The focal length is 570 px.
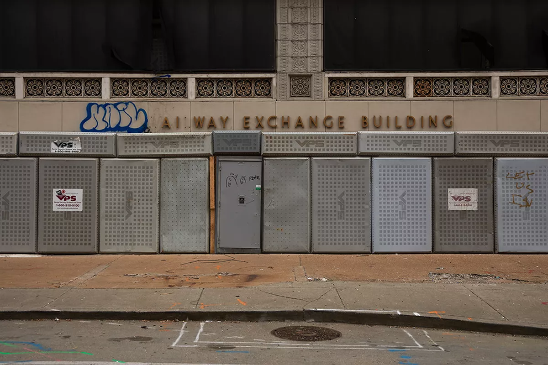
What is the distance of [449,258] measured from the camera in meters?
11.6

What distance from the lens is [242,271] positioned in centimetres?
1043

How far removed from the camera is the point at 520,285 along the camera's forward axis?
9383 millimetres

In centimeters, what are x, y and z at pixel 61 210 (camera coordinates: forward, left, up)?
(1212, 454, -60)

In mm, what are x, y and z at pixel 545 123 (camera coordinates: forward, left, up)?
(12320, -5917, 1277)

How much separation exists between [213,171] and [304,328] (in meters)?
5.47

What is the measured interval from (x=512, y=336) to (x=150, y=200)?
7.71 m

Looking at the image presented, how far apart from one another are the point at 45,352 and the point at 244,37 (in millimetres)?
8364

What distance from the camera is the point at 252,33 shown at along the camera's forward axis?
1252cm

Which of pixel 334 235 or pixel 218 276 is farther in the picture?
pixel 334 235

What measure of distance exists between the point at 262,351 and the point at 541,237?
26.9ft

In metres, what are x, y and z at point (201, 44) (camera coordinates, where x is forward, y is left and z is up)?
(12.51, 1.60, 3.05)

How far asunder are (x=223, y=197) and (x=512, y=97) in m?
6.67

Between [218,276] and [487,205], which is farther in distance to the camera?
[487,205]

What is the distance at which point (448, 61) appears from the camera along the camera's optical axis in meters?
12.5

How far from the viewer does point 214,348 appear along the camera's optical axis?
20.9 feet

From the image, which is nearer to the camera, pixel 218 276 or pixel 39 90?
pixel 218 276

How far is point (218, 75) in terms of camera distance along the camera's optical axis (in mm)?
12430

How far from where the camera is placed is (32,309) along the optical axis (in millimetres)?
7766

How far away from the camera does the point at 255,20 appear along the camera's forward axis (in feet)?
41.1

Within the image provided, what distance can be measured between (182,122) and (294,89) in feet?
8.43
